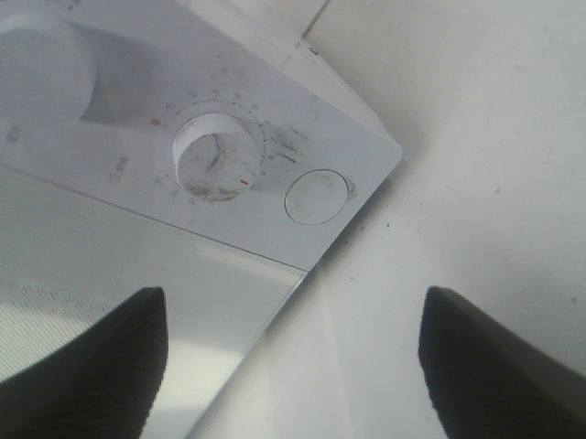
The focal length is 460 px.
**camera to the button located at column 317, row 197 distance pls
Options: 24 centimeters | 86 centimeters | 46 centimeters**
24 centimeters

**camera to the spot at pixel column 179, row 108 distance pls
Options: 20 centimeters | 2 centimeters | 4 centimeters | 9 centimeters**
20 centimeters

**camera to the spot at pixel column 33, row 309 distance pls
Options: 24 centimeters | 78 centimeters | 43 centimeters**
24 centimeters

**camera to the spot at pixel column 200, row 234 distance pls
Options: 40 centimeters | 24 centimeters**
24 centimeters

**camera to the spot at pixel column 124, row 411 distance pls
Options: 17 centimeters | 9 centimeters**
9 centimeters

